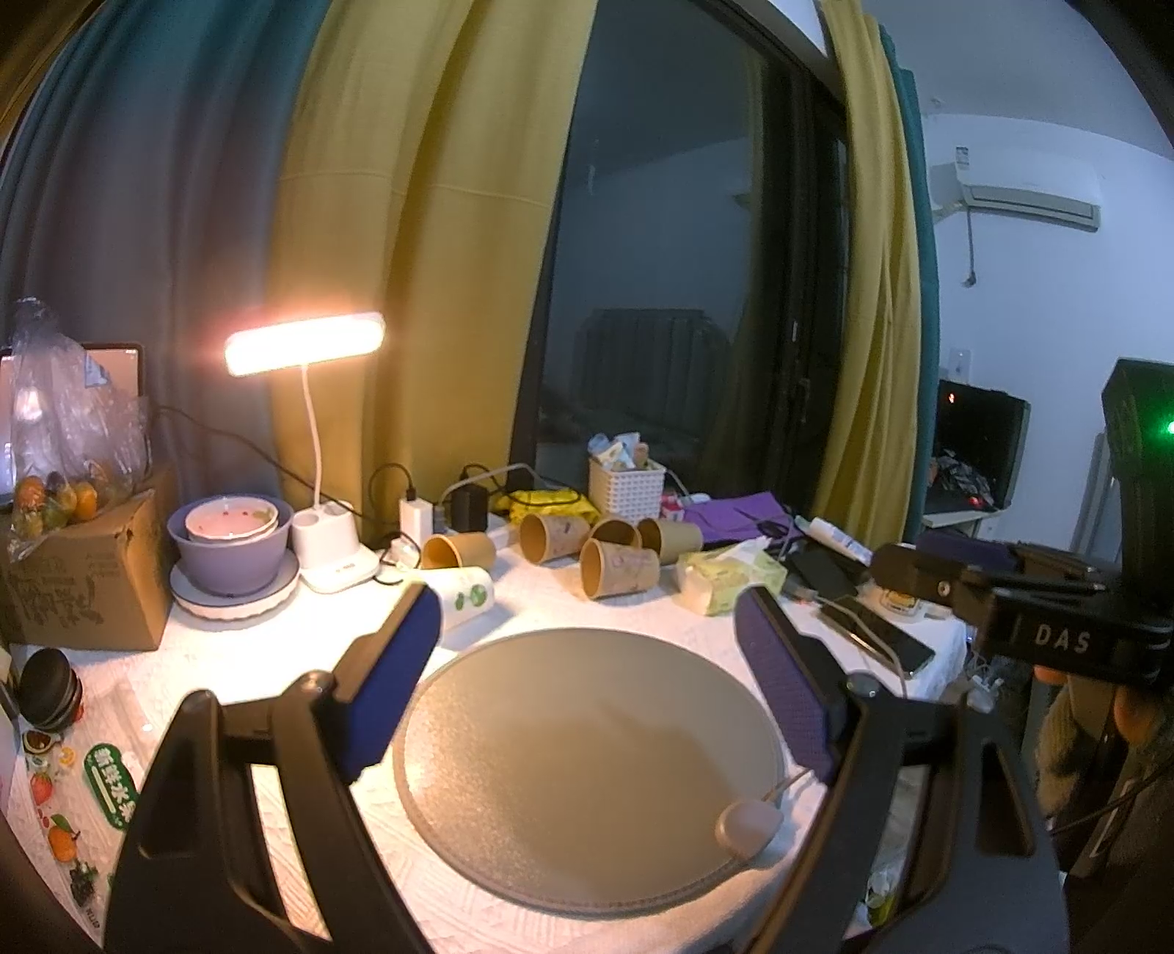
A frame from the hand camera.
Question: Roughly how long would you say the cup near x=609, y=568 is?
Answer: 9.8 centimeters

Question: The cup near x=609, y=568 width?
Answer: 6.1 centimeters

Question: How far apart are the white basket near x=629, y=494 and the lamp near x=328, y=548 in real space, point to point?
Answer: 44.2 centimeters

Question: nearer the camera? the cup near x=609, y=568 or the white basket
Answer: the cup

